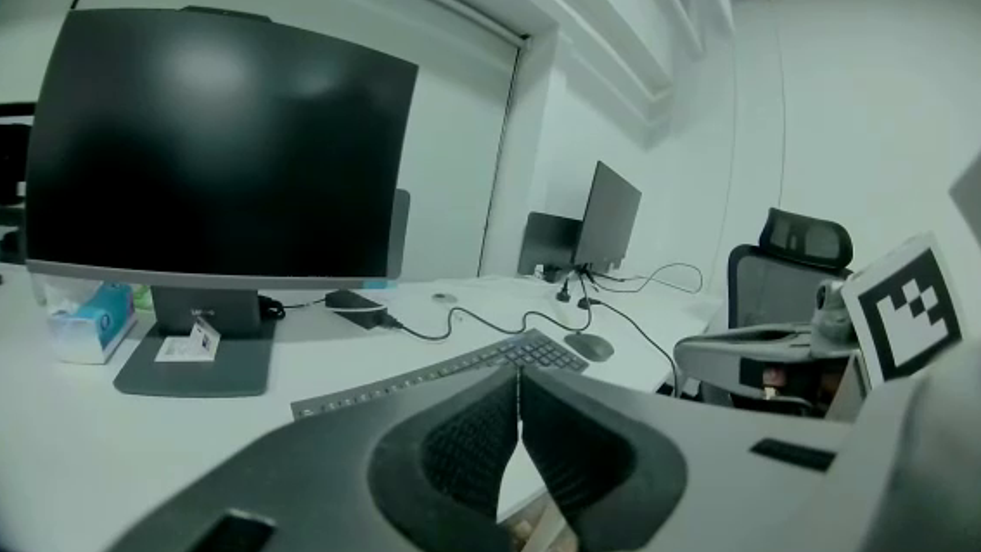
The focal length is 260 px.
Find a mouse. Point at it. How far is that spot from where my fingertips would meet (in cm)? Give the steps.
Where the fingertips would meet: at (530, 361), depth ≈ 11.0 cm
Mouse: at (590, 346), depth ≈ 47.6 cm
Ahead = object depth - fingertip depth = 47.6 - 11.0 = 36.6 cm
Right of the fingertips ≈ 14.5 cm
Down from the fingertips ≈ 15.2 cm
Distance = √(ahead² + right² + down²) = √(36.6² + 14.5² + 15.2²) = 42.2 cm
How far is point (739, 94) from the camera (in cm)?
115.3
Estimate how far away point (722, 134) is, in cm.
124.7
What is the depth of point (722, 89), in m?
1.22
